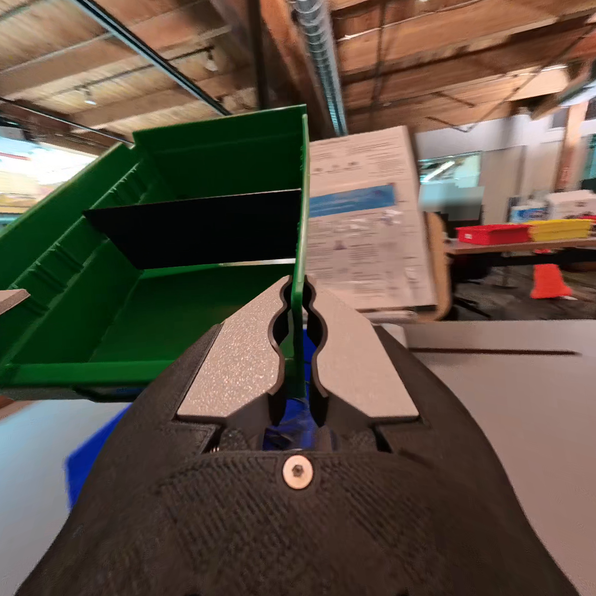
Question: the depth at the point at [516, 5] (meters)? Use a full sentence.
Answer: The range from the camera to the point at [516, 5] is 2.985 meters.

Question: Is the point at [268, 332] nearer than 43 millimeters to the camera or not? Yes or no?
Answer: no

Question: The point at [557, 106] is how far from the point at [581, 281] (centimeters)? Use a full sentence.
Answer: Taking depth into account, the point at [581, 281] and the point at [557, 106] are 430.0 centimeters apart.

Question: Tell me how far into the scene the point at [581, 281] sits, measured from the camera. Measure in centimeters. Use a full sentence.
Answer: The point at [581, 281] lies at roughly 313.3 centimeters from the camera.

